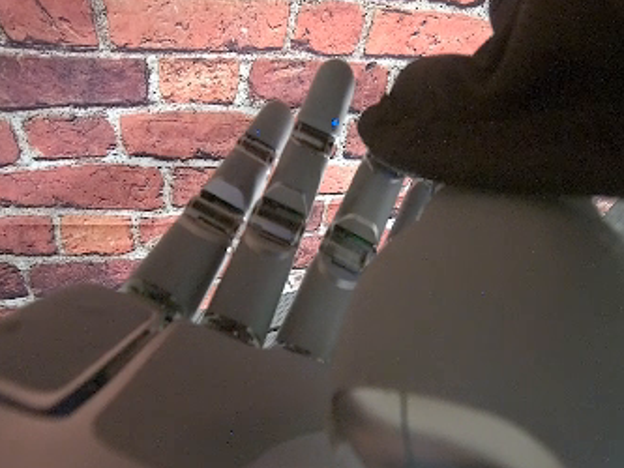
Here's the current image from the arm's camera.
**If you measured from the camera, would the spot at pixel 143,81 or the spot at pixel 2,268 be closer?**
The spot at pixel 143,81

**If you measured from the camera, would the spot at pixel 10,90 or the spot at pixel 53,171 be closer?**
The spot at pixel 10,90

**Please report the distance between the lens and the spot at pixel 120,70.**
Roughly 0.457 m

**For this image, determine the depth of the spot at pixel 201,42.**
Roughly 0.460 m

